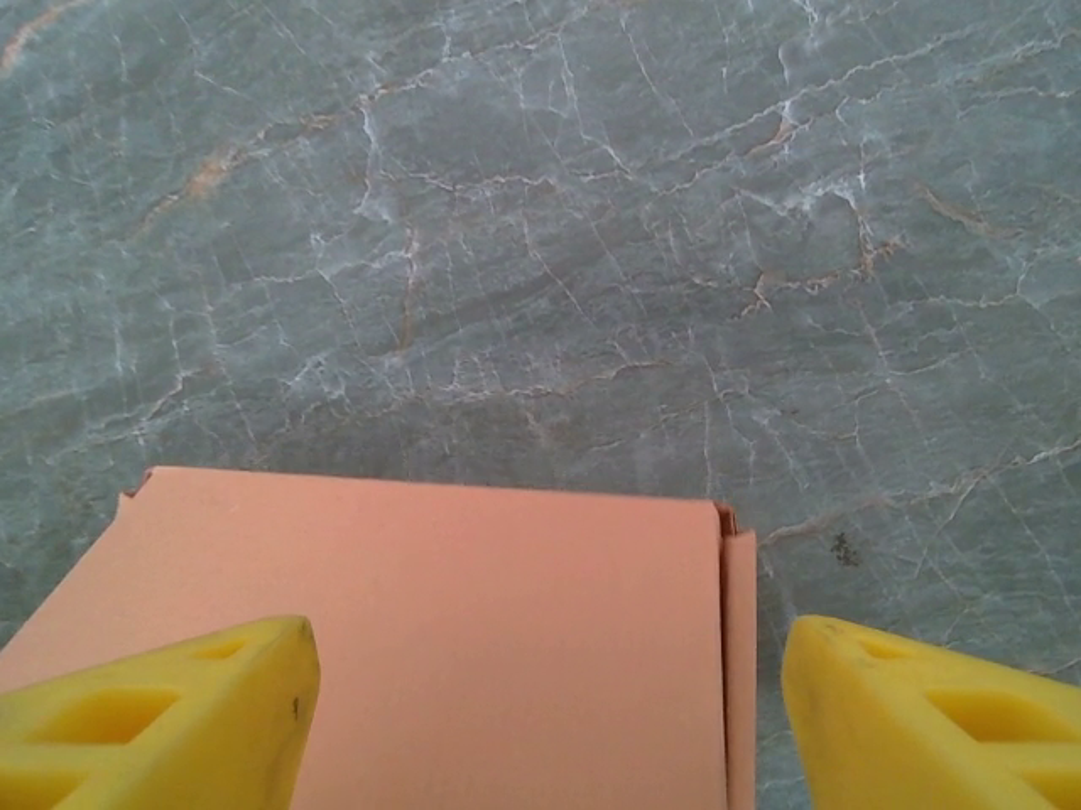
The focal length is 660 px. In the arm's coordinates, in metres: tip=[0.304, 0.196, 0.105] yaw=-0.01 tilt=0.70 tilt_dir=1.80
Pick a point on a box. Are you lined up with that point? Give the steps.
Box: pixel (625, 631)
Spot straight below the gripper: (586, 620)
Gap right in the image ≈ 0.008 m
Gap up in the image ≈ -0.002 m
Image right, in the arm's axes = (cos(yaw), sin(yaw)) = (cos(-0.01), sin(-0.01)) = (1.000, -0.010)
Image up, in the arm's axes = (-sin(yaw), cos(yaw)) = (0.010, 1.000)
Move = gap right × image right + gap up × image up = 0.008 × (1.000, -0.010) + (-0.002) × (0.010, 1.000) = (0.008, -0.002) m
Goal = tip + move = (0.304, 0.196) + (0.008, -0.002) = (0.312, 0.194) m
Length of the move = √(0.008² + (-0.002)²) = 0.008 m
Lined up (within 0.02 m)? 0.008 < 0.02, so yes
